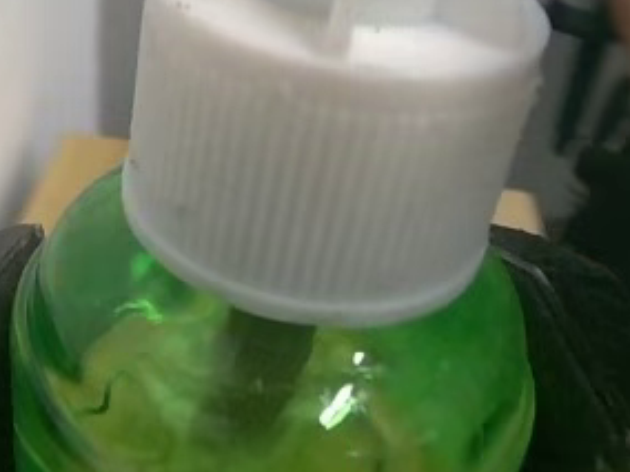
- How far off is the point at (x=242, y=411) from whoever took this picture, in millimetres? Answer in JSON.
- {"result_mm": 64}
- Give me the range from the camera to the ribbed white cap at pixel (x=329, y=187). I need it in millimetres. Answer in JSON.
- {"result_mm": 59}
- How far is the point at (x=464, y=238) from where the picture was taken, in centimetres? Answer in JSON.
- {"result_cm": 6.5}
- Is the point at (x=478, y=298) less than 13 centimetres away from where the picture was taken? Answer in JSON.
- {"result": true}
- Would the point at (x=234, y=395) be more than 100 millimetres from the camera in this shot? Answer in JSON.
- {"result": false}
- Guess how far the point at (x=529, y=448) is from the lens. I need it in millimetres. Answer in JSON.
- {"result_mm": 76}
